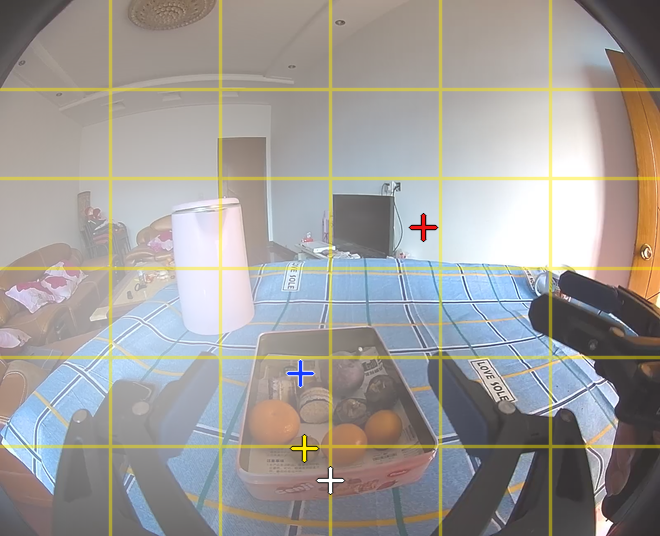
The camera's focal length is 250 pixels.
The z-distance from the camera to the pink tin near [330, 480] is 0.133m.
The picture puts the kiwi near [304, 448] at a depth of 0.177m.
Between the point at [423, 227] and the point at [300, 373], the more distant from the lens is the point at [423, 227].
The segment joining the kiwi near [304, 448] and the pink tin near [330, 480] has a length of 0.048m.
